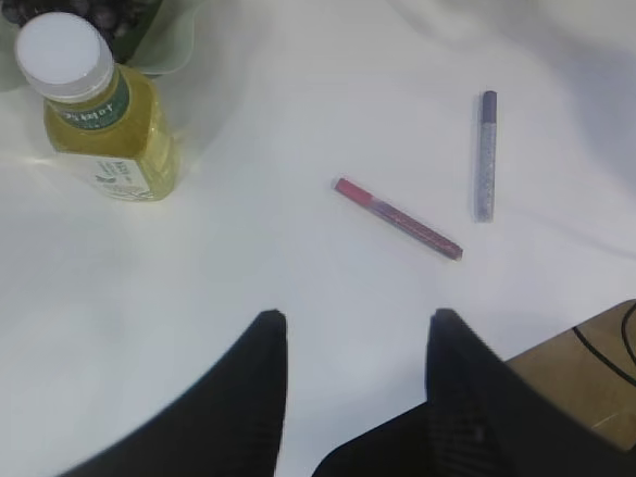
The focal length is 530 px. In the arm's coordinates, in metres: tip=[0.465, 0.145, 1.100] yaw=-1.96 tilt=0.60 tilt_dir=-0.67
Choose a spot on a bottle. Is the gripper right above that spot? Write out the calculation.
Bottle: pixel (104, 123)
Spot straight below the gripper: (275, 323)
Offset right in the picture ≈ -0.108 m
Offset up in the picture ≈ 0.111 m
Picture right, in the arm's axes = (cos(yaw), sin(yaw)) = (cos(-1.96), sin(-1.96)) = (-0.379, -0.925)
Picture up, in the arm's axes = (-sin(yaw), cos(yaw)) = (0.925, -0.379)
Move = offset right × picture right + offset up × picture up = -0.108 × (-0.379, -0.925) + 0.111 × (0.925, -0.379) = (0.144, 0.058) m
New position = tip + move = (0.465, 0.145) + (0.144, 0.058) = (0.609, 0.203) m
Distance to move = √(0.144² + 0.058²) = 0.155 m
Lined up (within 0.02 m)? 0.155 ≥ 0.02, so no
